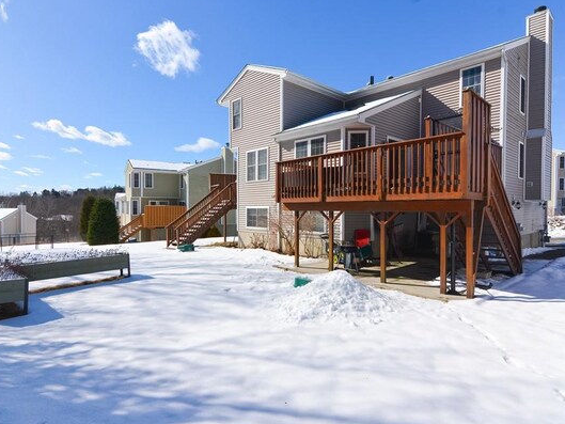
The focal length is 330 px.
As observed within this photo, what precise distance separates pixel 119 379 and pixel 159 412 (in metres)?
0.87

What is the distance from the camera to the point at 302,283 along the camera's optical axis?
757 centimetres

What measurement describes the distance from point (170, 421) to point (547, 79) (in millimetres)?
17873

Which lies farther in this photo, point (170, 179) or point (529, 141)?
point (170, 179)

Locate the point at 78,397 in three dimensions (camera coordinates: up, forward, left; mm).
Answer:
(-1853, 3150, 2039)

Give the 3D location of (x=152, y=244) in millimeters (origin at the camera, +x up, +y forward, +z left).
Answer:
(-1847, 18733, 7592)

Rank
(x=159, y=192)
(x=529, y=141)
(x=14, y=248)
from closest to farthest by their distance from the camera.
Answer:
(x=529, y=141), (x=14, y=248), (x=159, y=192)

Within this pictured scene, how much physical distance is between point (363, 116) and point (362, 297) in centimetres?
724

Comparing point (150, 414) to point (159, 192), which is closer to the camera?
point (150, 414)

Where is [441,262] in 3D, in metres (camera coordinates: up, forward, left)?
(-1.09, 7.43, -3.42)

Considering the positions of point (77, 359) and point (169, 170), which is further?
point (169, 170)

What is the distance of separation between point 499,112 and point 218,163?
22.7m

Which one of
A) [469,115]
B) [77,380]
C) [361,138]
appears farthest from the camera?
[361,138]

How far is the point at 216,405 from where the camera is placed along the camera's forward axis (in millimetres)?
3127

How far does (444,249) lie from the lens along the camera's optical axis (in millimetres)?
7350

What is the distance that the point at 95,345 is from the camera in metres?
4.42

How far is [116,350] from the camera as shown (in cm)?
425

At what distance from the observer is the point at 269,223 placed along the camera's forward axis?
48.6ft

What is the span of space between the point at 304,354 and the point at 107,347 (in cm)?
268

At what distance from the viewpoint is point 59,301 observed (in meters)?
6.42

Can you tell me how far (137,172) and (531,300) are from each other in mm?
30396

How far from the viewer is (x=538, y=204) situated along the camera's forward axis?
16.3 metres

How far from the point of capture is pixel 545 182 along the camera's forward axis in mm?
15026
